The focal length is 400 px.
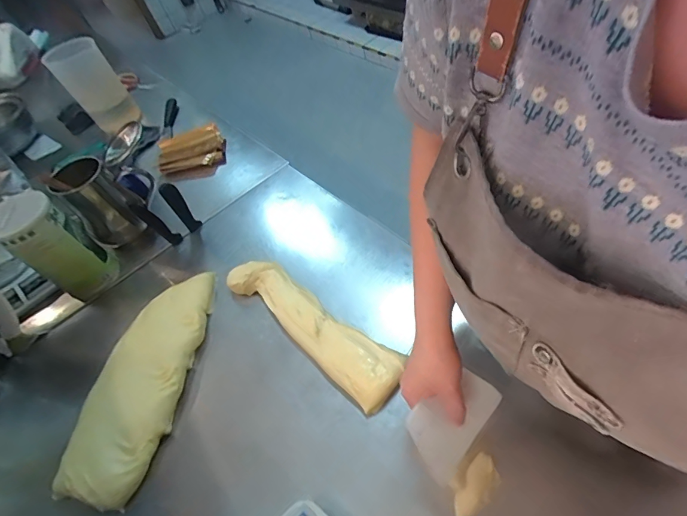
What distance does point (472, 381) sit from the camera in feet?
1.601

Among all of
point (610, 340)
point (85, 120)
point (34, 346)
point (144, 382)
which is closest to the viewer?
point (610, 340)

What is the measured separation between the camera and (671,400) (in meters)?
0.199

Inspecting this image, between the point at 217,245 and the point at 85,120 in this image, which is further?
the point at 85,120

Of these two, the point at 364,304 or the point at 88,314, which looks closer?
the point at 364,304

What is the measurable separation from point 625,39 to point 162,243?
2.722 feet

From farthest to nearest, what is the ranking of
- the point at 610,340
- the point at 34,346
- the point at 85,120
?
the point at 85,120 → the point at 34,346 → the point at 610,340

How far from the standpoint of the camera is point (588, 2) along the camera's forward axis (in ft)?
0.566

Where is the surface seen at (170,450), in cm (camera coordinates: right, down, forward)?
(-24.2, 27.1, 59.0)

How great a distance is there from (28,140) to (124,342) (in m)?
0.500

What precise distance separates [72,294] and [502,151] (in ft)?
2.655

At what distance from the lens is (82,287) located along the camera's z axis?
30.67 inches

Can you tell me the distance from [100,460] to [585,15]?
689 mm

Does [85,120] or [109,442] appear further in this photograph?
[85,120]

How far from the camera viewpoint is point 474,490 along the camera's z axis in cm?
47.5

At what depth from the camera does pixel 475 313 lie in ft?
1.064

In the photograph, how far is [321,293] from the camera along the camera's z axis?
0.721 metres

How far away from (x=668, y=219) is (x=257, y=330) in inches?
23.88

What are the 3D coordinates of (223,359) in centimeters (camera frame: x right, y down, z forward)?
(-18.9, 16.3, 66.4)

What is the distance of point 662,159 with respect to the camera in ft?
0.574

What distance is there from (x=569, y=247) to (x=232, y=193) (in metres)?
0.760

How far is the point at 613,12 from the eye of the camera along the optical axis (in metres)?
0.164

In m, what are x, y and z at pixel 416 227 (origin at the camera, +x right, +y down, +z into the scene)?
(0.086, -0.036, 0.466)
